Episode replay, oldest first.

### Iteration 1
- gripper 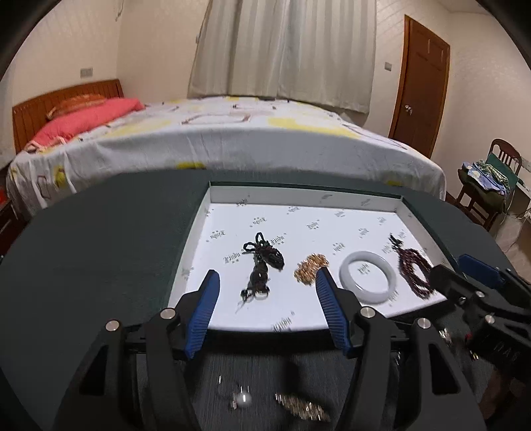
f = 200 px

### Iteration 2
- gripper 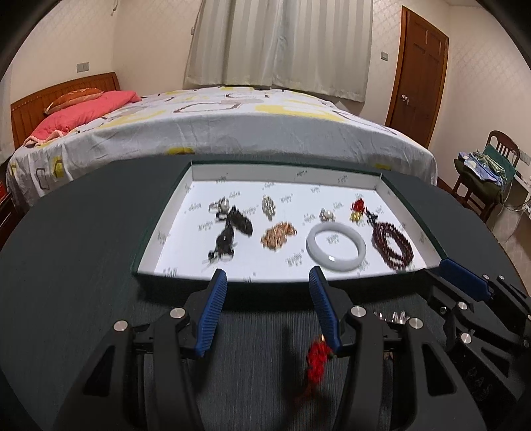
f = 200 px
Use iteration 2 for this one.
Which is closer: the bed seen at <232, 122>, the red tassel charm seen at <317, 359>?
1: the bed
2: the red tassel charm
2
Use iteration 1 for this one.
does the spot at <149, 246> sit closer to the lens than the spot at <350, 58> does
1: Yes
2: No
1
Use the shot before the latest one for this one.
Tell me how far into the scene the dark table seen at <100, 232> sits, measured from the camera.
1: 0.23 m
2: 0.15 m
1
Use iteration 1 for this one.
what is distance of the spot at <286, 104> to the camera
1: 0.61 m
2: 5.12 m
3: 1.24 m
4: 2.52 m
3
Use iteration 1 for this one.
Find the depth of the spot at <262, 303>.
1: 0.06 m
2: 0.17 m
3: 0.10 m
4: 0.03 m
2
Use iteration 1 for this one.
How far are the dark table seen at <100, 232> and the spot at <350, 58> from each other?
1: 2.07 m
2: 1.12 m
1
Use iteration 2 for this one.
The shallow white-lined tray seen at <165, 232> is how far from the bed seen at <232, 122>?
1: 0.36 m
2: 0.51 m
1
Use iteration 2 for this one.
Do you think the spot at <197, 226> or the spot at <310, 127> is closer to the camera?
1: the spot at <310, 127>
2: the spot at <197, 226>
2
